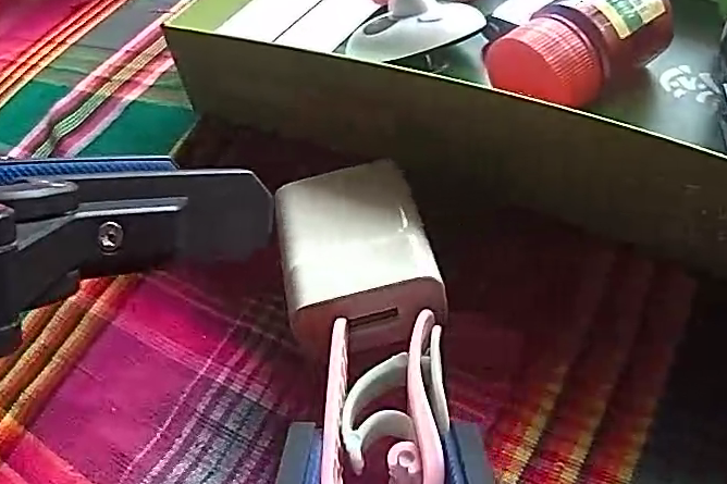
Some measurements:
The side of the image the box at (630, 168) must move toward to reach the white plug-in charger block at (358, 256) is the left.
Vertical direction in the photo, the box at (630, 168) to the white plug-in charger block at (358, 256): down.
